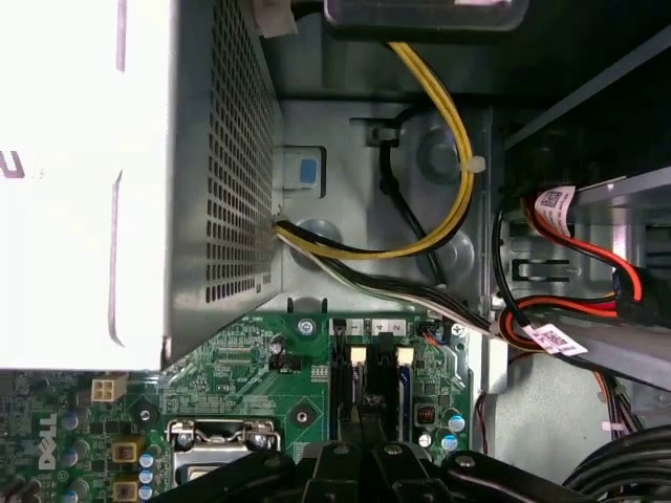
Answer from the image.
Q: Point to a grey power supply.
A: (225, 157)
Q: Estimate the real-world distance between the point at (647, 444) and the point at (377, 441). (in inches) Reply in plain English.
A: That's roughly 4.1 inches.
